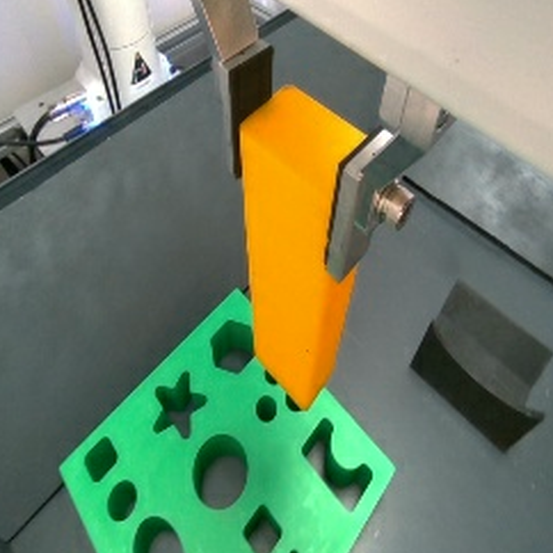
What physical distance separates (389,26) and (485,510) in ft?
1.382

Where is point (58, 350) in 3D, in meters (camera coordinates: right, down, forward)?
(-0.229, 0.058, 0.367)

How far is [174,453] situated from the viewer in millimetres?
344

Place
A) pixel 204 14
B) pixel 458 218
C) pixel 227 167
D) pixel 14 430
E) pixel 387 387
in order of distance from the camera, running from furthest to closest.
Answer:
pixel 458 218 > pixel 227 167 > pixel 387 387 > pixel 14 430 > pixel 204 14

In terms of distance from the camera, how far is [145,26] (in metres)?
0.529

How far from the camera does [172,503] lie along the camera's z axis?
0.323m

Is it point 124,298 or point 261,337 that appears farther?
point 124,298

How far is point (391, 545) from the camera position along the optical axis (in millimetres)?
356

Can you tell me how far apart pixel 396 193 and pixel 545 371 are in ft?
1.524

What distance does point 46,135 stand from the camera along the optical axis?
603 mm

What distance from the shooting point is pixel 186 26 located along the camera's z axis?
86.6cm

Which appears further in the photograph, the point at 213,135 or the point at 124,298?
the point at 213,135

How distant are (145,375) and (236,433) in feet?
0.452

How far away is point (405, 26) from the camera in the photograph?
2.67 inches

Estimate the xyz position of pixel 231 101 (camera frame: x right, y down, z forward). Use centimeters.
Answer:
(-1.7, -5.0, 13.5)

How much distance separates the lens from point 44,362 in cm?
36.1

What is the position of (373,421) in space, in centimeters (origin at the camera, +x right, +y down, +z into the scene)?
(11.2, 12.6, 41.4)

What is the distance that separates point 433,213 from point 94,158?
0.488 m

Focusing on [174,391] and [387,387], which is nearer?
[174,391]

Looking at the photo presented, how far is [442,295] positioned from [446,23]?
48.4 centimetres

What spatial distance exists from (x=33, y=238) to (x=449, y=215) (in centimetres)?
56.7

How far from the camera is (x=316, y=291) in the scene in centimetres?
15.7

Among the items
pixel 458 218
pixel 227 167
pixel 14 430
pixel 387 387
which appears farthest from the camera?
pixel 458 218
